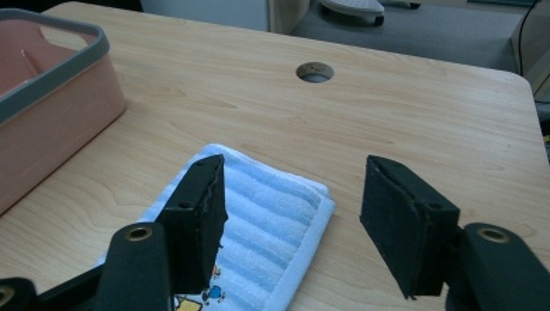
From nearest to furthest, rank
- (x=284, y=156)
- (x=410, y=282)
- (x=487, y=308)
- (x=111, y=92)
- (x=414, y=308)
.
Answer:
(x=487, y=308) → (x=410, y=282) → (x=414, y=308) → (x=284, y=156) → (x=111, y=92)

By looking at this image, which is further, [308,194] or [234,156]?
[234,156]

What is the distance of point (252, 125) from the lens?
33.2 cm

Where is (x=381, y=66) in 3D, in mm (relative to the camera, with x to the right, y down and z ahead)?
(140, -117, 406)

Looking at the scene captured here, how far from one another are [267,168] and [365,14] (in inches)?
67.44

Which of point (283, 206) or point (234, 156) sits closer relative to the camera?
point (283, 206)

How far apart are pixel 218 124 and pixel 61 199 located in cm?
16.4

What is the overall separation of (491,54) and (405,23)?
46.7cm

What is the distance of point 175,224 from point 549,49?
1.674 meters

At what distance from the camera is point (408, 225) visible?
0.244 feet

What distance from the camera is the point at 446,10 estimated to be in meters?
1.823

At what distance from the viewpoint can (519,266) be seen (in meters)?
0.057

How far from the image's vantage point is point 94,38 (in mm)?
316

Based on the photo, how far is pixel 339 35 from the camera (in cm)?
165.7

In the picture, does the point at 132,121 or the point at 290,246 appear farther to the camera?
the point at 132,121

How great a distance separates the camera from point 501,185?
0.270 metres

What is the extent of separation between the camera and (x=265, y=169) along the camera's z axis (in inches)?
10.18

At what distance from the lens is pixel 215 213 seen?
3.34 inches

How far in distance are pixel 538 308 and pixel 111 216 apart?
27.9 centimetres

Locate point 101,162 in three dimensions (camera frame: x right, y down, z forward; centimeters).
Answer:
(-17.4, 0.7, 30.2)

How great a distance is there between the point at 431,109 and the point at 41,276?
1.297ft

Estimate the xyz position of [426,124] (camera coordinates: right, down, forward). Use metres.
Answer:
(0.160, -0.033, 0.325)

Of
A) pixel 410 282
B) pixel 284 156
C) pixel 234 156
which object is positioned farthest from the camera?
pixel 284 156
